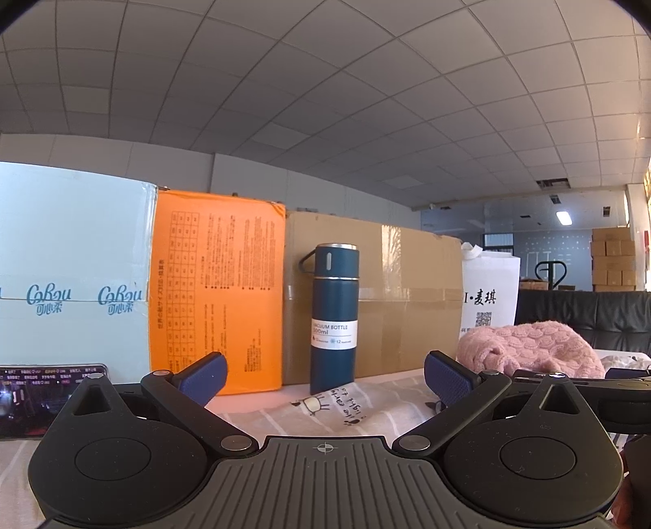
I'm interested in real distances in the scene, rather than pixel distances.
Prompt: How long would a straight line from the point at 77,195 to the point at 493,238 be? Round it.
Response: approx. 712 cm

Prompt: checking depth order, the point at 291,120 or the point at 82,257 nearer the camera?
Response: the point at 82,257

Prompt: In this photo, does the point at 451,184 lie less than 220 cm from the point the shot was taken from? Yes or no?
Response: no

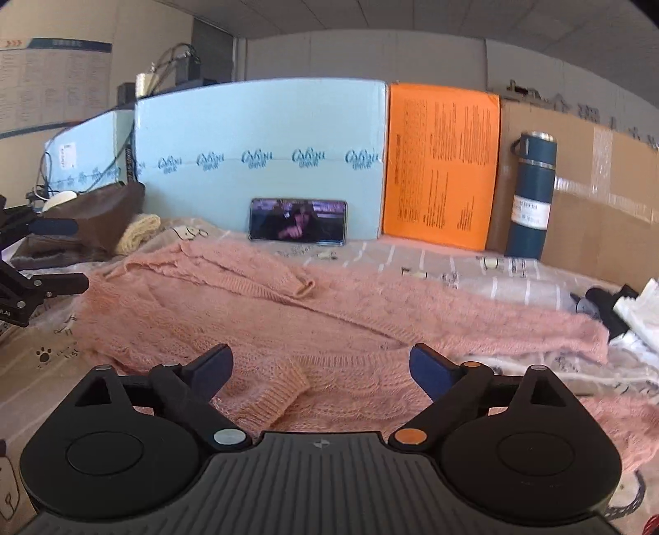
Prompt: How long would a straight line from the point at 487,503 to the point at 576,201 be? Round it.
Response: approx. 58 cm

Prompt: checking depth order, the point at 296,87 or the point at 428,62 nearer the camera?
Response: the point at 296,87

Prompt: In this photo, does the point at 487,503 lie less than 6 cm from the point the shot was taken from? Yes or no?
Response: yes

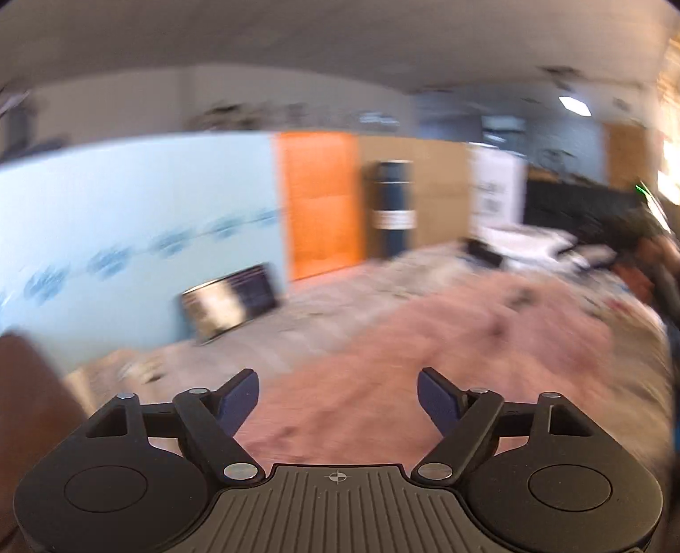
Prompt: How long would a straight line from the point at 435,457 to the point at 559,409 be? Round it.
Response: approx. 5 cm

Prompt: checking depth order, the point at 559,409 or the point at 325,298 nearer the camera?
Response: the point at 559,409

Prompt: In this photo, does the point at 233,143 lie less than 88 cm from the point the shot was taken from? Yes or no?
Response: yes

